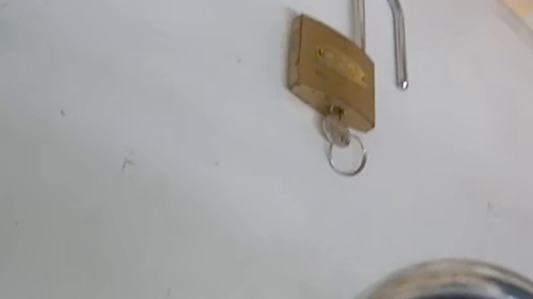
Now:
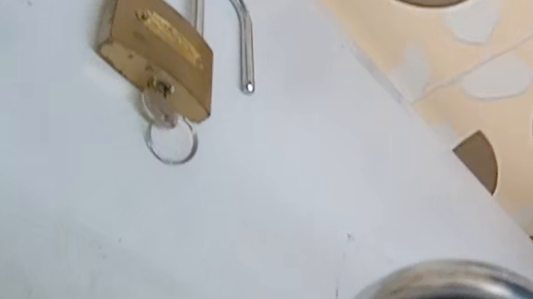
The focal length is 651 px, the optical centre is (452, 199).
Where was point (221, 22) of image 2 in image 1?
[378, 24]
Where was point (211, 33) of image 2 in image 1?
[371, 38]
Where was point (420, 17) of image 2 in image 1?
out of view
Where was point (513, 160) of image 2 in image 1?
out of view
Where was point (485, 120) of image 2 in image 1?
out of view
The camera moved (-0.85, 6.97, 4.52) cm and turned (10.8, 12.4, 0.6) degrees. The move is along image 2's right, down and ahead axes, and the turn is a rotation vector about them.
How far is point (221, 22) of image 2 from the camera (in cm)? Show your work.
In image 1: (378, 24)
Lens distortion: small, but non-square pixels can throw off triangulation
Depth by eye ≈ 38.7 cm
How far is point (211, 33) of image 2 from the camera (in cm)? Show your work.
In image 1: (371, 38)
Lens distortion: small, but non-square pixels can throw off triangulation
Depth by eye ≈ 37.5 cm
